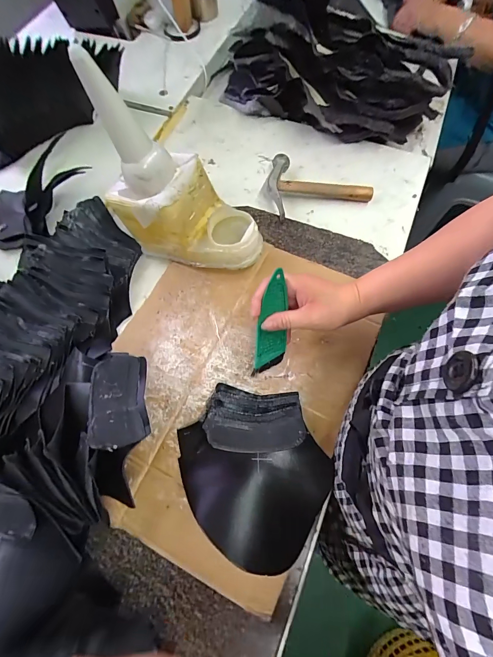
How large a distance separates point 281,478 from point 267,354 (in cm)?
14.8

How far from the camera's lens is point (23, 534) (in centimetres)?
32.9

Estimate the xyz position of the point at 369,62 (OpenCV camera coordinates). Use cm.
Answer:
(20.7, -45.0, 53.4)

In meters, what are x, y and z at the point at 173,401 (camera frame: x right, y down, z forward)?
(-0.098, 0.098, 0.426)

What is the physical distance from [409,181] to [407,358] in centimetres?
46.9

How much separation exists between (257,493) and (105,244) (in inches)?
17.10

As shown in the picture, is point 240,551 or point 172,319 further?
point 172,319

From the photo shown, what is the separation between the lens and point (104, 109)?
35.9 cm

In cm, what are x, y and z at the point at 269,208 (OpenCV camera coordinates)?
(4.1, -21.9, 57.9)

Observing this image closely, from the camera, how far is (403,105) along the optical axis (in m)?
0.577

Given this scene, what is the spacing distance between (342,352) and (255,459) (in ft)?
0.611

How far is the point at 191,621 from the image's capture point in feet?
1.143

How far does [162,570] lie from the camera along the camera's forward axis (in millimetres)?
367

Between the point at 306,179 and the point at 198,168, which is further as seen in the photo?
the point at 306,179

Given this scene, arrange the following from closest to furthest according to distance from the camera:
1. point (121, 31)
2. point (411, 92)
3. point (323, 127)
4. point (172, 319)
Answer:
point (172, 319) < point (411, 92) < point (323, 127) < point (121, 31)

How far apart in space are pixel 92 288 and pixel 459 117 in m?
0.988

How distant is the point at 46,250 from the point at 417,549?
547 mm

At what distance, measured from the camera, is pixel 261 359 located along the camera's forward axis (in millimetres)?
392

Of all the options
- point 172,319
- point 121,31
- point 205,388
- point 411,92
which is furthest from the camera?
point 121,31

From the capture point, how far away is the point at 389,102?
1.875 feet

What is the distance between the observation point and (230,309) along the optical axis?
0.473 metres

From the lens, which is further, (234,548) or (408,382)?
(234,548)

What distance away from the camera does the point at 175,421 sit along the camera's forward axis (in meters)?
0.415
